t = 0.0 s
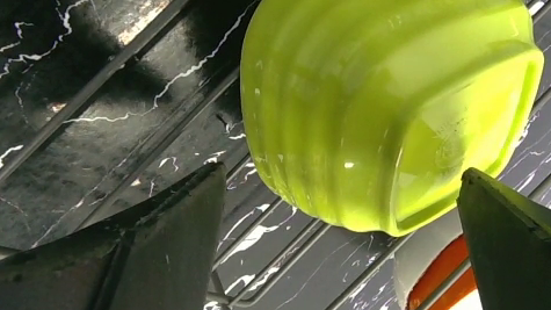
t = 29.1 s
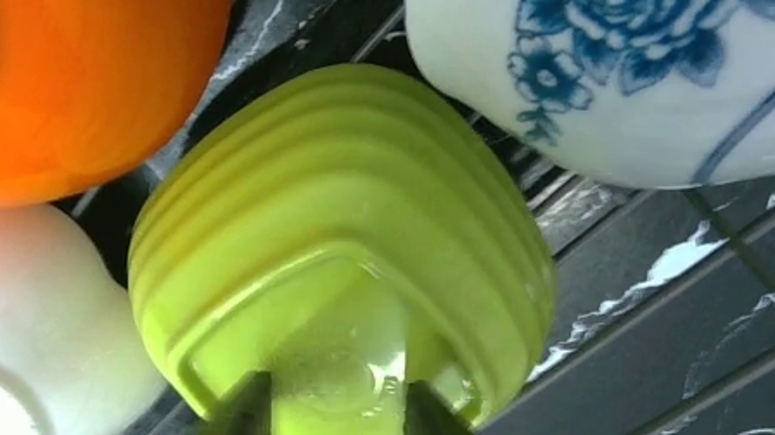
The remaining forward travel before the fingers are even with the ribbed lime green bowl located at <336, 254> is 1 cm.
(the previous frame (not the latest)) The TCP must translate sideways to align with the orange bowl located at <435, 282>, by 6 cm to the right.
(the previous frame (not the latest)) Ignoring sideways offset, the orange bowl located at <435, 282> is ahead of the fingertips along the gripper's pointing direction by 2 cm.
